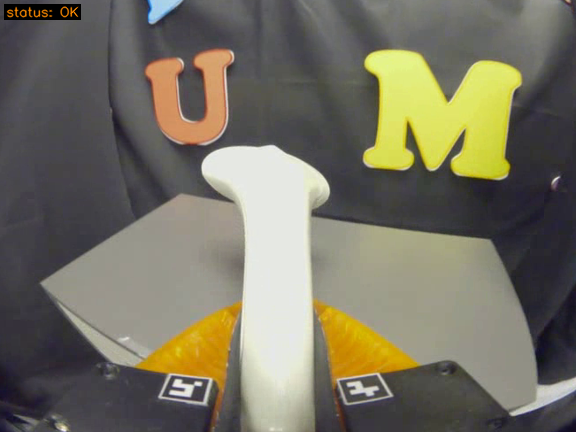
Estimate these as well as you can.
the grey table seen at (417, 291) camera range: 29.0cm
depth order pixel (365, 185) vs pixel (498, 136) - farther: pixel (365, 185)
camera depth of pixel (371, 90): 54.9cm
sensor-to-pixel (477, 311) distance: 24.6cm
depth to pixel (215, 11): 53.7cm
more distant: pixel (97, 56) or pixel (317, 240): pixel (97, 56)
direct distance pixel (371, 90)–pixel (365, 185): 26.1cm
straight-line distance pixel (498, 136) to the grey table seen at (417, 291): 47.8cm
